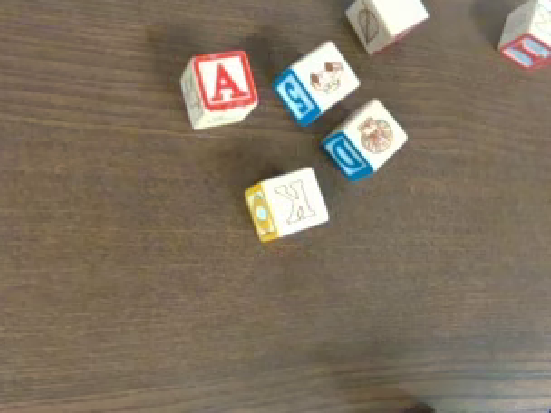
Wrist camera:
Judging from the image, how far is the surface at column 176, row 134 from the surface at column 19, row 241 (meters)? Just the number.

0.101

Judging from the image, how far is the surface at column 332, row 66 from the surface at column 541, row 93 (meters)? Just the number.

0.183

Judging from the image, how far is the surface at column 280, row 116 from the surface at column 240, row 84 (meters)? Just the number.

0.047

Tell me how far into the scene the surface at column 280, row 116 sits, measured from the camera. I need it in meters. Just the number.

0.351

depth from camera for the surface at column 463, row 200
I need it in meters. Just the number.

0.386

